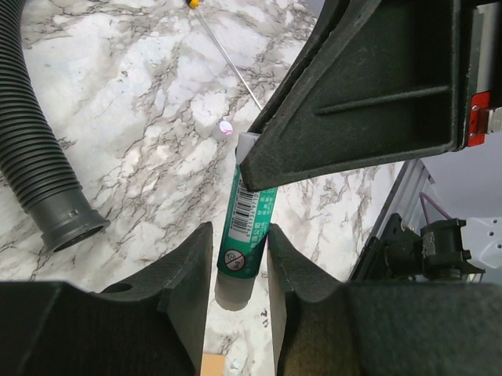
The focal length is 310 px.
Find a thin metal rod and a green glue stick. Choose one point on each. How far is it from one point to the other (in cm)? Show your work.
Thin metal rod: pixel (199, 15), depth ~ 44.3 cm
Green glue stick: pixel (249, 209), depth ~ 12.3 cm
Difference in the image plane ~ 27.5 cm
Depth difference = 44.3 - 12.3 = 32.0 cm
Distance = sqrt(difference in the image plane**2 + depth difference**2) = sqrt(27.5**2 + 32.0**2) = 42.2 cm
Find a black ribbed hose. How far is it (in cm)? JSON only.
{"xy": [35, 168], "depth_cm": 23.7}
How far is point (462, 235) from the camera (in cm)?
43.9
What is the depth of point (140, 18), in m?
0.382
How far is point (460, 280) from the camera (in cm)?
44.9
